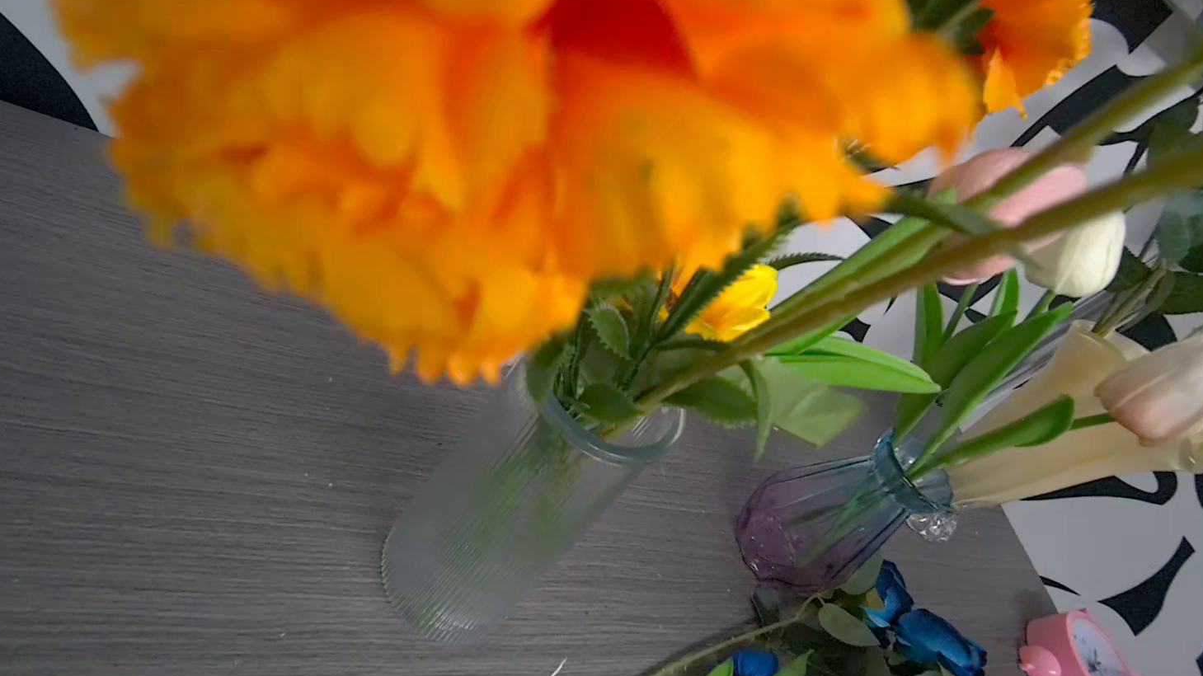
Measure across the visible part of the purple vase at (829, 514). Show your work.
Physical size ≈ 14.8 cm
Endpoints: (750, 568), (918, 454)
Apparent size = √((918 - 750)² + (568 - 454)²) = 203 px
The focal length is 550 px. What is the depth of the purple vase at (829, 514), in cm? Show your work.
Distance from the camera = focal length · physical size / apparent size = 550 · 14.8 / 203 = 40.1 cm
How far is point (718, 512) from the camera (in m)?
0.479
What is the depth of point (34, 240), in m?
0.334
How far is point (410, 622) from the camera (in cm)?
30.6
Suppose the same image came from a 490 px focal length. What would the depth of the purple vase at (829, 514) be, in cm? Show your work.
Distance from the camera = focal length · physical size / apparent size = 490 · 14.8 / 203 = 35.7 cm
